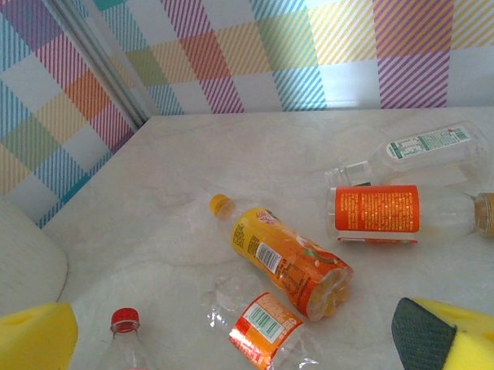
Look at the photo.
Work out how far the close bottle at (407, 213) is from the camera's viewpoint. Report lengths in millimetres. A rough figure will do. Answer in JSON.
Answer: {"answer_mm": 296}
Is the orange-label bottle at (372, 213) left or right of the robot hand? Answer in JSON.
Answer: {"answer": "right"}
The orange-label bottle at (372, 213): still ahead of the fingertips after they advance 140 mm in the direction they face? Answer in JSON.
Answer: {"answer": true}
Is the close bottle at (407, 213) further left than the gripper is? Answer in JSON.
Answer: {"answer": false}
